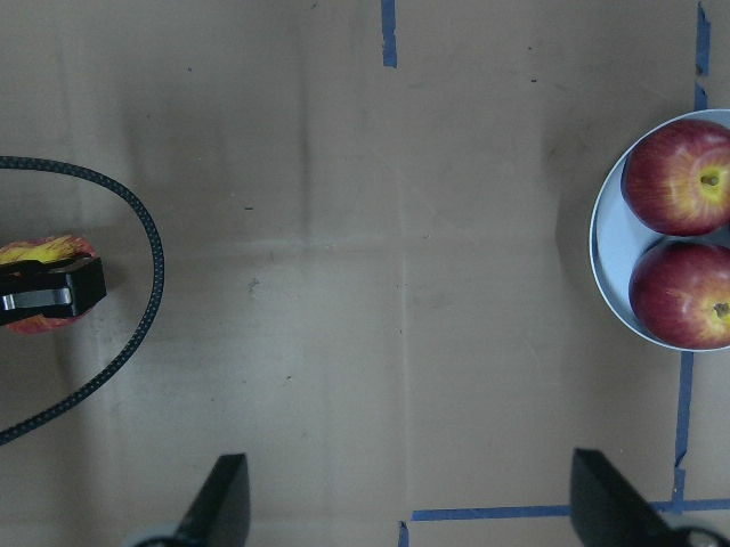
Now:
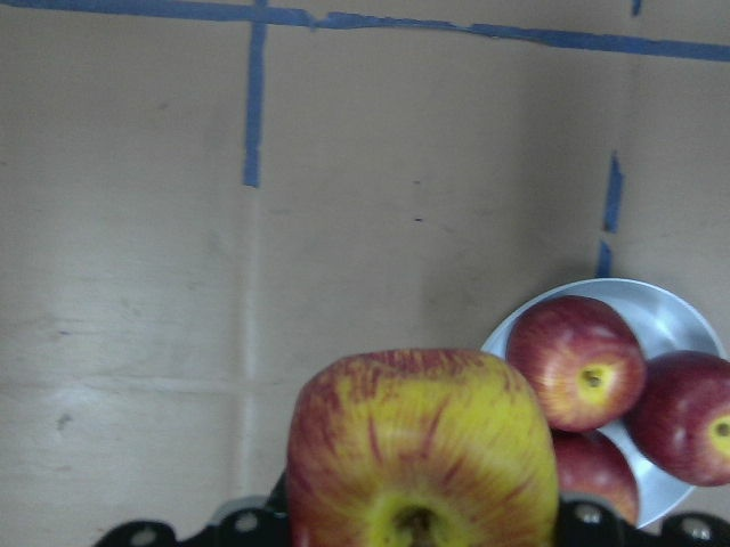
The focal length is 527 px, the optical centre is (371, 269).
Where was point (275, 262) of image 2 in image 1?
[417, 131]
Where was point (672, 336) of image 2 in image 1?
out of view
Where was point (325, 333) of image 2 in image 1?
[463, 189]
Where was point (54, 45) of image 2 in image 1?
out of view
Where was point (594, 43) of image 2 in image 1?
out of view
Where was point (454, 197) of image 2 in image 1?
[564, 58]
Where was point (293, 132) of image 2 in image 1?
[424, 17]
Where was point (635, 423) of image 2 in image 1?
out of view
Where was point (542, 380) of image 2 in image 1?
[667, 183]
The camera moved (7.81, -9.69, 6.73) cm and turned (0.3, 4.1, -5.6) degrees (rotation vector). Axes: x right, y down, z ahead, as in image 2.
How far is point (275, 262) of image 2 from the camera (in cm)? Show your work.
Same point in image 1: (417, 131)
Lens distortion: small
Without the rotation = (417, 131) rotated by (-0.3, -4.1, 5.6) degrees = (392, 138)
Shift in y = 138 − 262 = -124 px
Pixels from centre = 138 − 269 = -131 px
Depth = (focal length × move down − pixels from centre × move ahead) / shift = (527 × (-9.69) − (-131) × 6.73) / (-124) = (-5106.63 − (-881.63)) / (-124) = -4225 / (-124) = 34.1 cm
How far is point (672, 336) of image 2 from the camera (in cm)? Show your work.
Same point in image 1: out of view, so can't triangulate
Depth by eye ≈ 35.6 cm
